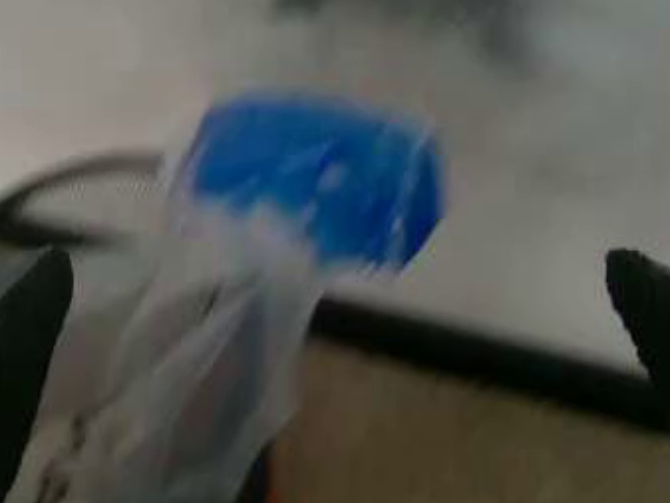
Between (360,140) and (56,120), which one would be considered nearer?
(360,140)

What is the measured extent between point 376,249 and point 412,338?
0.35 metres

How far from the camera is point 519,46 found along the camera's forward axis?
391mm

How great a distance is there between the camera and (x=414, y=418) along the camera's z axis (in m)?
0.61

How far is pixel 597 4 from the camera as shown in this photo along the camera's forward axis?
1.173ft

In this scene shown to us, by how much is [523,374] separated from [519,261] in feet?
0.31

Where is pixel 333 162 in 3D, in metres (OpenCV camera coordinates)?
(-0.002, -0.029, 0.278)

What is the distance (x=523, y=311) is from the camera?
559 mm

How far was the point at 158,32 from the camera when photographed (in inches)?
21.63

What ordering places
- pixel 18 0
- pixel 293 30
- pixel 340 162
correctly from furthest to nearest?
pixel 18 0 → pixel 293 30 → pixel 340 162

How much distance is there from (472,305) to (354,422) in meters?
0.14

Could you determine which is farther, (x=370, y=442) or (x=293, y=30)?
(x=370, y=442)

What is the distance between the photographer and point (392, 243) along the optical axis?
278mm

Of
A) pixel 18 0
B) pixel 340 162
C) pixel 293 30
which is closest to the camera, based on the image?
pixel 340 162

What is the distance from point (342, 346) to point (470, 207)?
0.615 ft

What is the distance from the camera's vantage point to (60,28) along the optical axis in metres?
0.59

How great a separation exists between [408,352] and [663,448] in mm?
218

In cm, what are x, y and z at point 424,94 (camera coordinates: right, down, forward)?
(6.0, -8.1, 45.2)

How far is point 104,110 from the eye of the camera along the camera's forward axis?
619 mm

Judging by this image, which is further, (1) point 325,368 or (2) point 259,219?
(1) point 325,368

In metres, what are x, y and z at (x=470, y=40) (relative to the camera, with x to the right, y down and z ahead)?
(0.082, -0.098, 0.410)

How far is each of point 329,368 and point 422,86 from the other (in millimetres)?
272

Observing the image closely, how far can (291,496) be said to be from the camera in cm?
57.9
